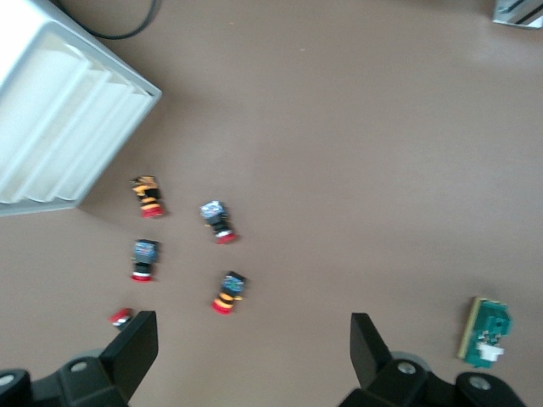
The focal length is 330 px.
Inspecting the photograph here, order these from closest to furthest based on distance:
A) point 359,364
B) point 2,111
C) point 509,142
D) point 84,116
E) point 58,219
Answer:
point 359,364, point 2,111, point 84,116, point 509,142, point 58,219

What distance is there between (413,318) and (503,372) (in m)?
0.200

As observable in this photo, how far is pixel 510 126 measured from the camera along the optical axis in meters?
0.585

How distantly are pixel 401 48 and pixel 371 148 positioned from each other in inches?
7.29

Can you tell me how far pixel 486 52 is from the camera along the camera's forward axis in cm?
57.7

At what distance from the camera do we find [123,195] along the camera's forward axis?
63.8cm

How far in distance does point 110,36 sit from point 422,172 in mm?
634

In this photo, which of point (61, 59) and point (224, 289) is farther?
point (224, 289)

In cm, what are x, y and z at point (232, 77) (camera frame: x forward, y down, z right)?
(60.8, -24.0, -7.8)

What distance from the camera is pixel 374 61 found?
590 mm

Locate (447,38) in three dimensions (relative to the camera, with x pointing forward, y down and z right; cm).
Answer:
(57.9, -30.0, 30.8)

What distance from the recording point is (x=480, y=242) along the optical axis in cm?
60.4

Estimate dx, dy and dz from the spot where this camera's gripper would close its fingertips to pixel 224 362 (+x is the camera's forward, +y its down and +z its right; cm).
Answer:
(48.8, 24.8, -8.9)

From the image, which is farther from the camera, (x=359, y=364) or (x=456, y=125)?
(x=456, y=125)

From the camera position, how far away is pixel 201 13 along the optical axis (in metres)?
0.602

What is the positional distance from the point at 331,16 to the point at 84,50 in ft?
1.358

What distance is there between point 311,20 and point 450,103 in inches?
11.46

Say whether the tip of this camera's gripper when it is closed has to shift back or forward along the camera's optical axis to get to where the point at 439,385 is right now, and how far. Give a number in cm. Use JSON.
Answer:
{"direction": "back", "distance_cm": 6.1}

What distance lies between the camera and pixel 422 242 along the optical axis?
2.002 ft

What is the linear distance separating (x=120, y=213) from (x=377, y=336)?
620 millimetres

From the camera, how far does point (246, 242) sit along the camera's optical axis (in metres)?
0.630

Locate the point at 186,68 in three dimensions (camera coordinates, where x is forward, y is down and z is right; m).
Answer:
(0.611, -0.260, -0.164)

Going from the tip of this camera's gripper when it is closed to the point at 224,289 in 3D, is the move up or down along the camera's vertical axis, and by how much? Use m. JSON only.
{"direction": "down", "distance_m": 0.090}

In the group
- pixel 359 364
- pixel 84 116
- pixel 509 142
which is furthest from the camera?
pixel 509 142

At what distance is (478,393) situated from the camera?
9.1 centimetres

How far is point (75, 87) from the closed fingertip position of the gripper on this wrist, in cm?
41.9

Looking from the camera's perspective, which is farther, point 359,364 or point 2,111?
point 2,111
